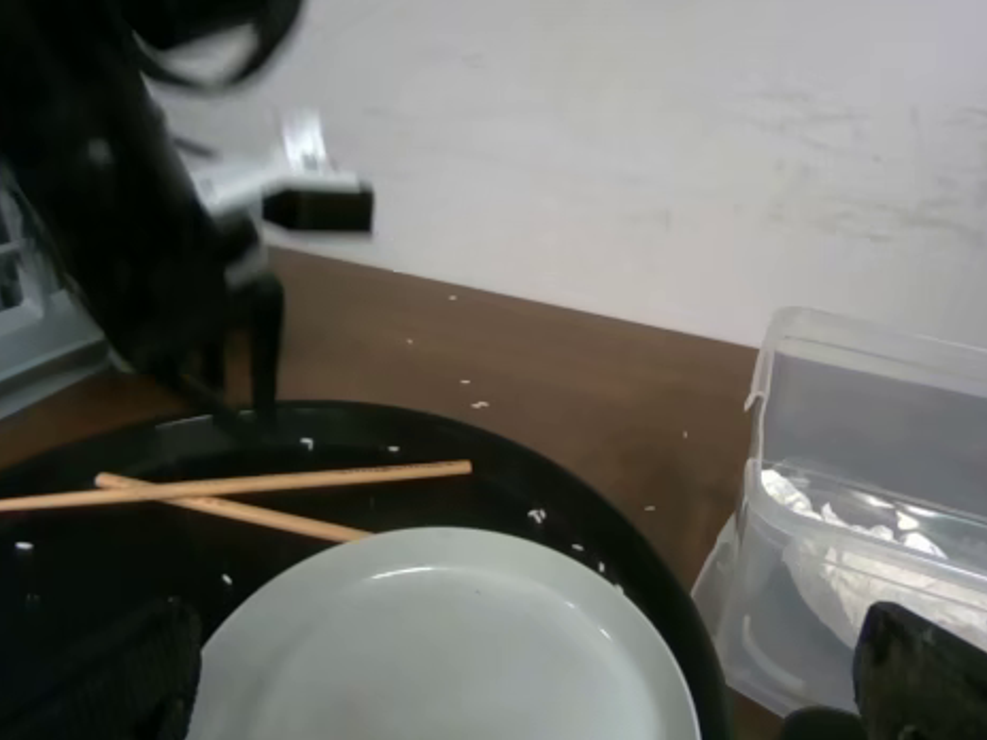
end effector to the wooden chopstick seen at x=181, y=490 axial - 22.2 centimeters
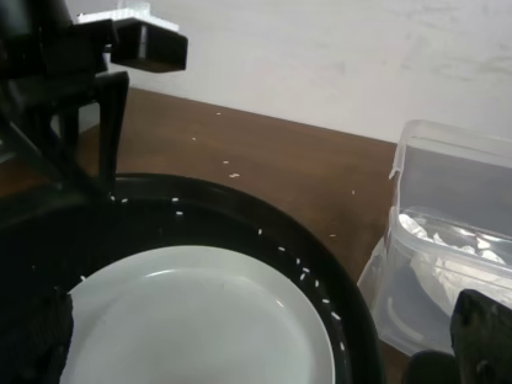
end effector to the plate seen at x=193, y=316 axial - 14.2 centimeters
